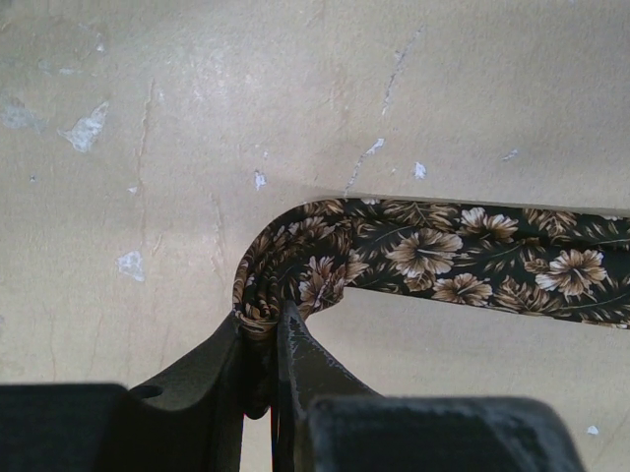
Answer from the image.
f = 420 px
Operator: camera to the spot at pixel (141, 365) distance pls
[A] 370 mm [B] 572 mm [C] 239 mm
Robot: [C]
Operator: Work out how far the spot at pixel (501, 240) is from the camera's viewpoint.
[A] 183 mm [B] 288 mm [C] 452 mm
Robot: [A]
Operator: The spot at pixel (141, 365) is how far from the spot at pixel (334, 130)?
[A] 362 mm [B] 172 mm
Robot: [B]
Operator: How far would I have to move to get from the spot at pixel (451, 210) to the spot at pixel (429, 388) in a straight line?
[A] 11 mm [B] 22 mm [C] 99 mm [D] 47 mm
Robot: [C]
